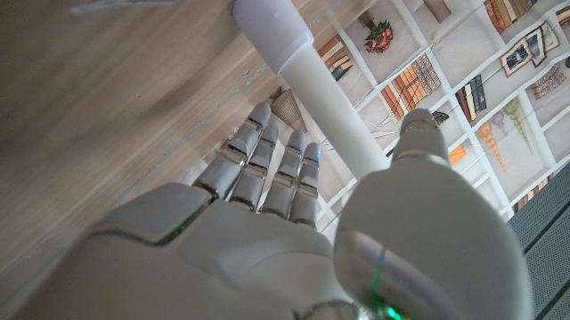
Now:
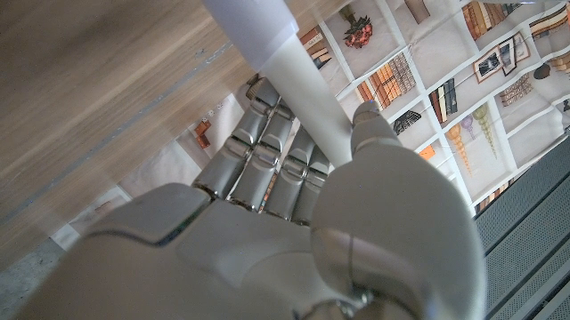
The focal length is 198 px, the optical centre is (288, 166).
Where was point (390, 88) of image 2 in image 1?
[415, 90]
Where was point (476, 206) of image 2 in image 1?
[514, 206]
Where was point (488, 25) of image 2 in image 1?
[513, 17]
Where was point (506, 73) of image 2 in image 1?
[536, 64]
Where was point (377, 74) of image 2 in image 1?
[400, 77]
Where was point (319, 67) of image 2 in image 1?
[340, 74]
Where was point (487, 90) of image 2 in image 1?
[517, 83]
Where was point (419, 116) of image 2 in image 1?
[446, 116]
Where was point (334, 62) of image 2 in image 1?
[356, 69]
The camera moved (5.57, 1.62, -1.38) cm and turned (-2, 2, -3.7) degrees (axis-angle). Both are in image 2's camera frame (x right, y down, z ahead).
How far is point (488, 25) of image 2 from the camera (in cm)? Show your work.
Match in image 1: (513, 17)
Lens distortion: small, but non-square pixels can throw off triangulation
Depth: about 63.0 cm
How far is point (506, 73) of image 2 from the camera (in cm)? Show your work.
Match in image 1: (536, 64)
Lens distortion: small, but non-square pixels can throw off triangulation
Depth: about 66.7 cm
